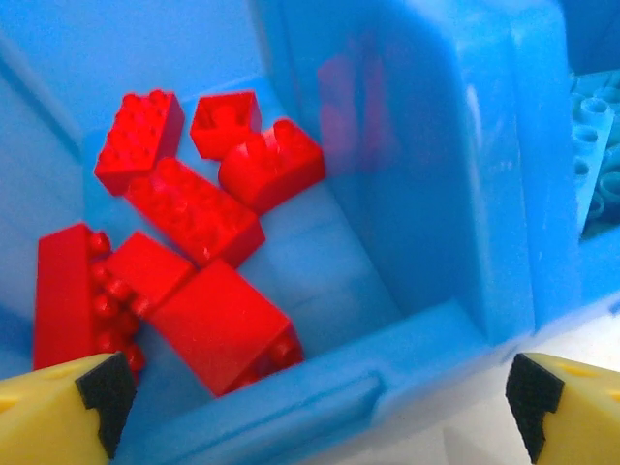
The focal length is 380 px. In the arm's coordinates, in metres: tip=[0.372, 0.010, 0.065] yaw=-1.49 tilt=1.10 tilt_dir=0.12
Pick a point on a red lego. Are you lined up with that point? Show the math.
Red lego: at (145, 133)
Spot straight below the gripper: (316, 373)
Error right in the image ≈ -0.091 m
Error up in the image ≈ 0.134 m
Image right, in the arm's axes = (cos(yaw), sin(yaw)) = (cos(-1.49), sin(-1.49)) = (0.081, -0.997)
Image up, in the arm's axes = (-sin(yaw), cos(yaw)) = (0.997, 0.081)
Move = error right × image right + error up × image up = -0.091 × (0.081, -0.997) + 0.134 × (0.997, 0.081) = (0.126, 0.102) m
Target = tip + move = (0.372, 0.010) + (0.126, 0.102) = (0.498, 0.112) m
Distance to move = √(0.126² + 0.102²) = 0.162 m
Lined up (within 0.02 m)? 0.162 ≥ 0.02, so no
